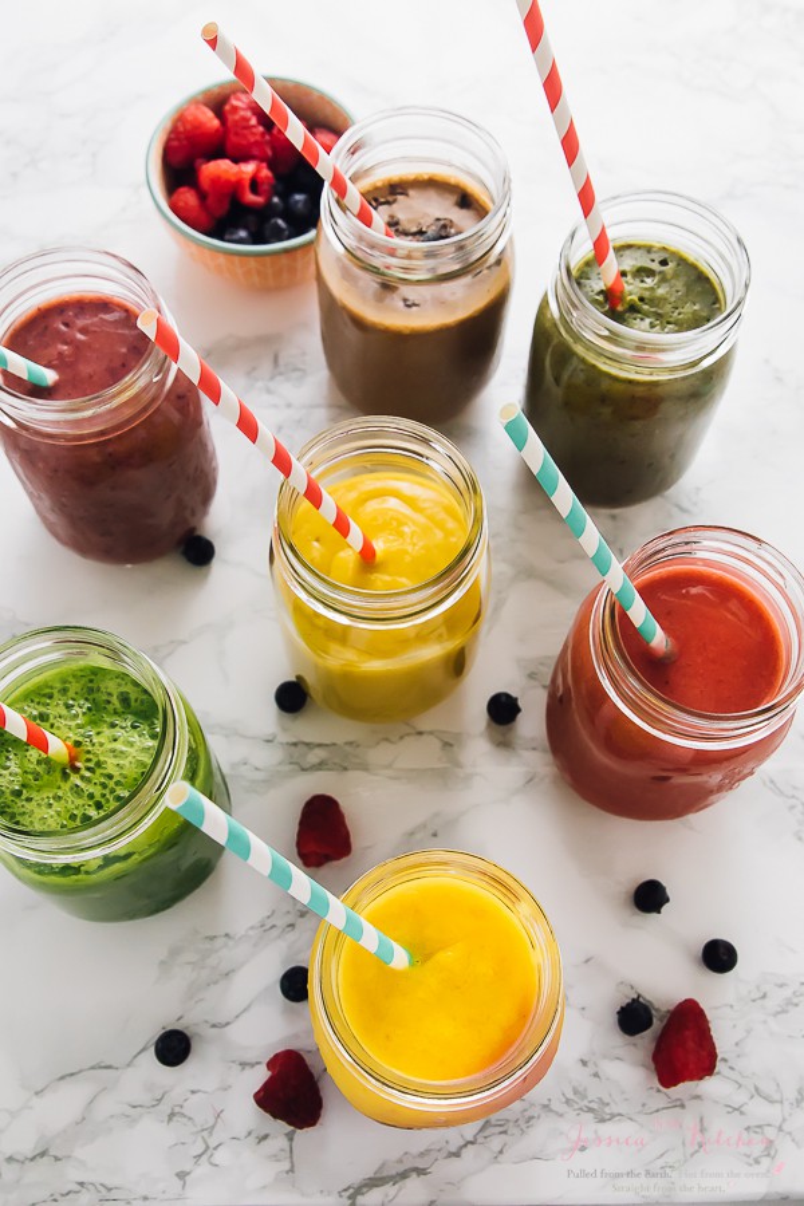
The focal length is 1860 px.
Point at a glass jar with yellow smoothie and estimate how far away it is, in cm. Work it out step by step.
Pixel: (408, 579)
Endpoints: (375, 721), (391, 418)
Apparent span = √((391 - 375)² + (721 - 418)²) = 303 px
Physical span ≈ 11.4 cm
Distance from the camera = focal length · physical span / apparent span = 1860 · 11.4 / 303 = 70.0 cm
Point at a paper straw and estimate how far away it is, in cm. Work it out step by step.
Pixel: (252, 428)
Endpoints: (142, 312), (373, 559)
Apparent span = √((373 - 142)² + (559 - 312)²) = 338 px
Physical span ≈ 11.2 cm
Distance from the camera = focal length · physical span / apparent span = 1860 · 11.2 / 338 = 61.6 cm
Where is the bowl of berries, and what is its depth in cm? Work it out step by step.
Pixel: (243, 181)
Endpoints: (232, 82), (253, 286)
Apparent span = √((253 - 232)² + (286 - 82)²) = 205 px
Physical span ≈ 8.7 cm
Distance from the camera = focal length · physical span / apparent span = 1860 · 8.7 / 205 = 78.9 cm
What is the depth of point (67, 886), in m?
0.661
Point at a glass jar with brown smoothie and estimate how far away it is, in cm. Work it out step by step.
Pixel: (421, 270)
Endpoints: (405, 417), (429, 109)
Apparent span = √((429 - 405)² + (417 - 109)²) = 309 px
Physical span ≈ 12.3 cm
Distance from the camera = focal length · physical span / apparent span = 1860 · 12.3 / 309 = 74.0 cm
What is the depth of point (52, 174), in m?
0.840
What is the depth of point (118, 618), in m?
0.772
